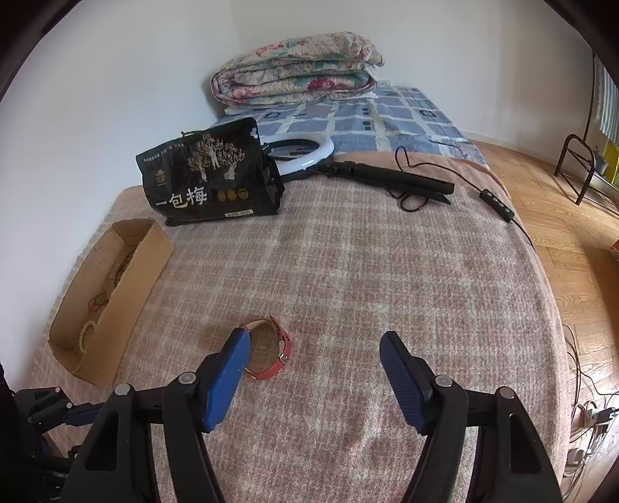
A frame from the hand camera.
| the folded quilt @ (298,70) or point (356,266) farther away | The folded quilt @ (298,70) |
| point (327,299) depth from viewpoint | 24.8 cm |
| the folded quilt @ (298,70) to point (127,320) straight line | 104.0 cm |
